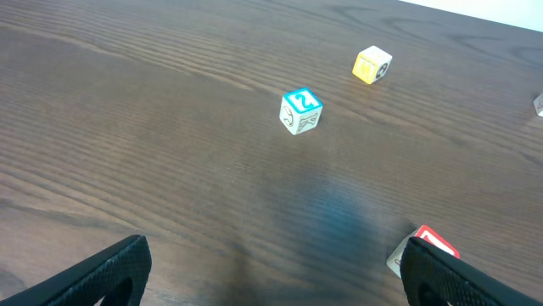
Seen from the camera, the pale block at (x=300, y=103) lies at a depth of 261 mm.
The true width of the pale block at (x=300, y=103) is 43 mm.
